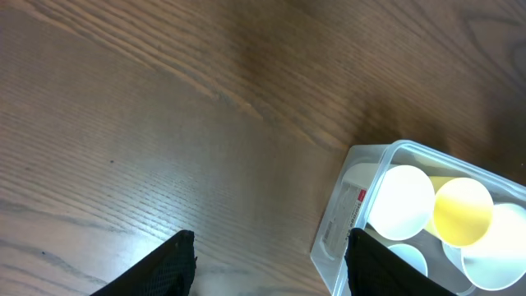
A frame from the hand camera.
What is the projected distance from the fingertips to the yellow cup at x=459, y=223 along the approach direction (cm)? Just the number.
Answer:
16.0
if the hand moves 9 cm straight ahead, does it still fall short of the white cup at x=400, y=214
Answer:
Yes.
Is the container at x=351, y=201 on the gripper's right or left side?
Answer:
right
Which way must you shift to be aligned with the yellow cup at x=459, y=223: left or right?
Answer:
right
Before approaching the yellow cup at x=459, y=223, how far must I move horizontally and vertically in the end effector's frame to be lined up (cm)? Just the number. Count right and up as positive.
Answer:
21.8, -13.3
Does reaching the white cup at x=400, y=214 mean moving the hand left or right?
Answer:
right
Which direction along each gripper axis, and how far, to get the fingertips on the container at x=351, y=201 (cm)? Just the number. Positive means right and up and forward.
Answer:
9.3, -10.6, 16.3
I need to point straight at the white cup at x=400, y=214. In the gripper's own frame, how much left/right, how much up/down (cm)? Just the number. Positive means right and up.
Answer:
14.0, -10.9
